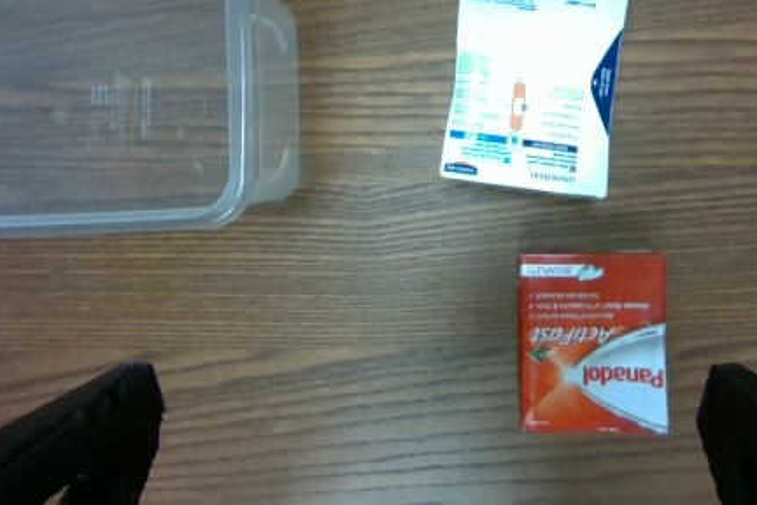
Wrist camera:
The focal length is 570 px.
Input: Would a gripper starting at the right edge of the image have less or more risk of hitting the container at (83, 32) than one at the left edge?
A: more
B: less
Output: B
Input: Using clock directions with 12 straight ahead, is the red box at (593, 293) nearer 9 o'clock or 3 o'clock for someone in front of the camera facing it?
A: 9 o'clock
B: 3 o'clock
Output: A
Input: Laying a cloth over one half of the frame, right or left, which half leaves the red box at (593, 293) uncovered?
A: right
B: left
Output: B
